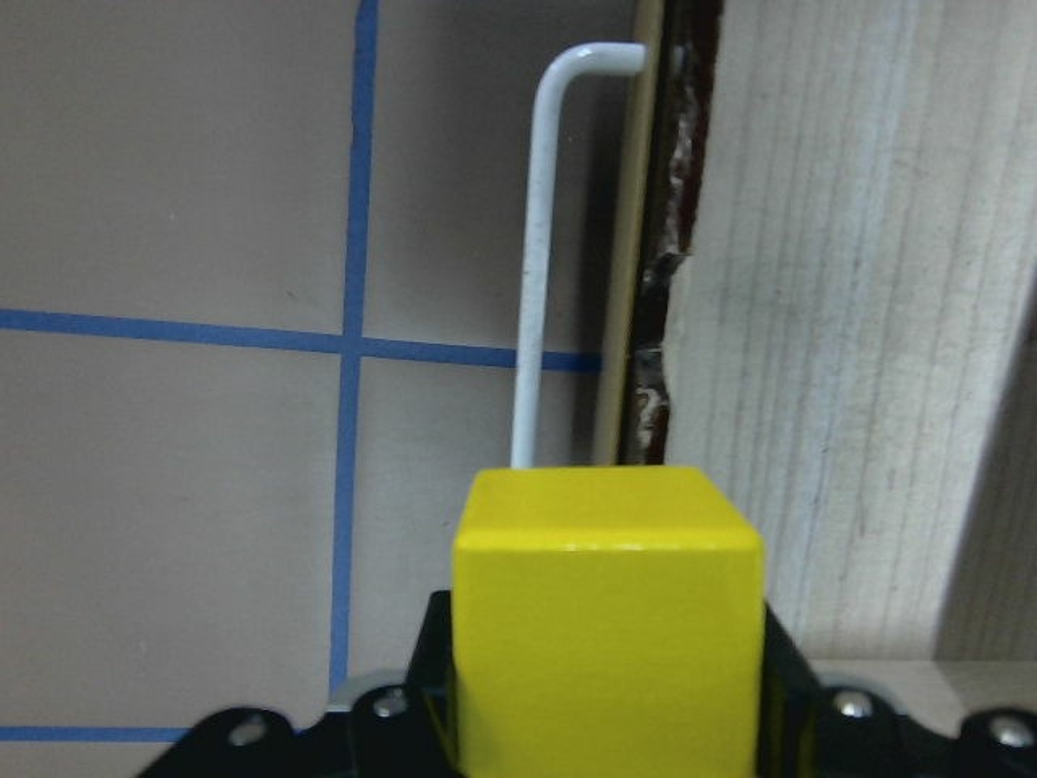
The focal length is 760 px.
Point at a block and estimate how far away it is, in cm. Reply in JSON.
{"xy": [610, 582], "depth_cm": 12.1}
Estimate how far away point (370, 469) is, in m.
0.423
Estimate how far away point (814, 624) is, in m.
0.329
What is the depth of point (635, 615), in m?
0.122
